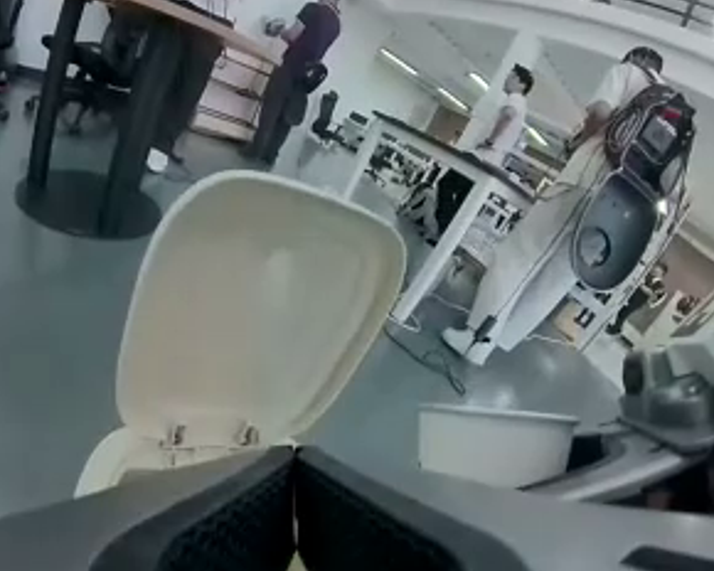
From the viewpoint of this photo, the point at (286, 94) is 8 feet away.
The distance between the camera and the point at (178, 417) comes out to 1 foot.
Measured point to point, the cream trash bin @ (247, 321) and the point at (505, 35) are 15 feet apart.
Of the cream trash bin @ (247, 321) and the point at (400, 11), the one sitting further away is the point at (400, 11).
The depth of the point at (505, 35) is 12 feet.
From where the picture was taken, the point at (109, 119) is about 6 feet away.
